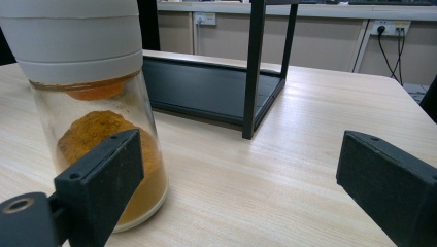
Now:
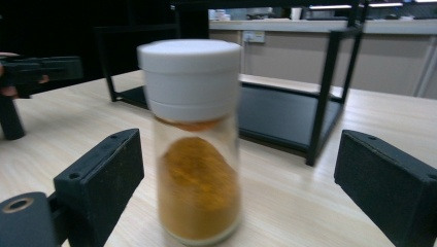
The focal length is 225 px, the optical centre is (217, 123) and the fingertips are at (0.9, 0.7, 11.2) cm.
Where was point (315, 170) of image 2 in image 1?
[252, 142]
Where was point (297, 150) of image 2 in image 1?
[234, 124]
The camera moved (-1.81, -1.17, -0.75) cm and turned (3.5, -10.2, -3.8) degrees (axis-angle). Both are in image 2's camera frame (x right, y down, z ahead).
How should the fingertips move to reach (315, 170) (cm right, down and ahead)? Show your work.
Same point in image 1: (252, 142)
Lens distortion: too large to triangulate
Depth by eye ~ 28.6 cm
Right of the camera = (x - centre x) * depth / focal length = (315 - 217) * 28.6 / 225 = 12.5 cm
Down from the camera = (y - centre y) * depth / focal length = (170 - 123) * 28.6 / 225 = 6.0 cm
Offset = (right, down, depth) - fingertips = (12.5, 6.0, 28.6) - (0.9, 0.7, 11.2) = (11.6, 5.3, 17.4) cm
Would closing now pinch that exact spot? no
